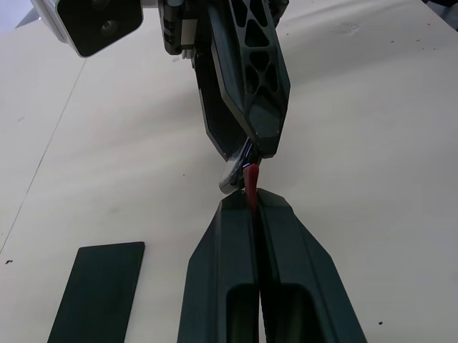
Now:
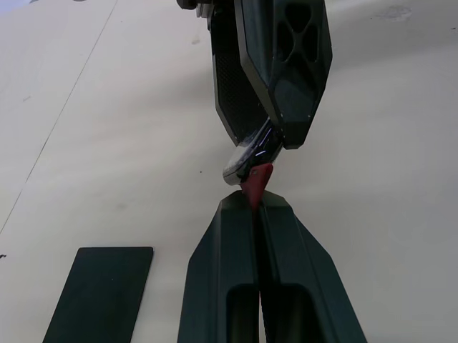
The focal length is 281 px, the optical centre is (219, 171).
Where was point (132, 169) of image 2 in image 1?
[124, 177]
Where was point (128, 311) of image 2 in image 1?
[125, 299]
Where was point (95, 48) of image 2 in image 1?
[84, 68]
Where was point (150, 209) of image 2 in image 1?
[141, 211]
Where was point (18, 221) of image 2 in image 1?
[20, 231]
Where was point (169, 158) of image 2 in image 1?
[156, 166]
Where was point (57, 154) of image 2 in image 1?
[53, 168]
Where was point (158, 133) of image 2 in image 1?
[146, 144]
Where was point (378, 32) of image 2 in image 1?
[335, 46]
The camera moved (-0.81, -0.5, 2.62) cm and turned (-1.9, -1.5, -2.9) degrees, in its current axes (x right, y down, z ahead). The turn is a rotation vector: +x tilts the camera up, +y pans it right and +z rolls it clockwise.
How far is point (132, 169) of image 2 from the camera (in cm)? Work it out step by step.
Match in image 1: (124, 177)
Lens distortion: small
With the camera's turn undone = (124, 177) rotated by (1.9, 1.5, 2.9) degrees = (132, 163)
Disparity in y = 163 - 169 = -6 px, too small to triangulate
Estimated depth ≈ 21.4 cm
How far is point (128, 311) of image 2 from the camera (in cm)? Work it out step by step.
Match in image 1: (125, 299)
Lens distortion: small
With the camera's turn undone = (125, 299) rotated by (1.9, 1.5, 2.9) degrees = (128, 282)
Disparity in y = 282 - 311 = -29 px
Pixels from centre = 282 - 171 = 111 px
Depth = (focal length * move down - pixels from centre * move ahead) / disparity = (281 * (-0.5) - 111 * 2.62) / (-29) = (-140.5 - 290.82) / (-29) = -431.32 / (-29) = 14.9 cm
